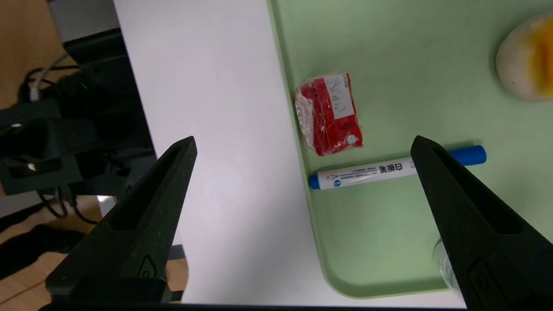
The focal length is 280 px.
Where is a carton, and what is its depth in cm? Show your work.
Location: (328, 114)
Edge pixels: (319, 77), (335, 153)
Apparent span = √((335 − 319)² + (153 − 77)²) = 78 px
True span ≈ 4.5 cm
Depth = focal length × true span ÷ apparent span = 280 × 4.5 ÷ 78 = 16.2 cm
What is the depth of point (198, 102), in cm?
26.5
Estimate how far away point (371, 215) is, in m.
0.263
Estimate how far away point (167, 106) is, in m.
0.270
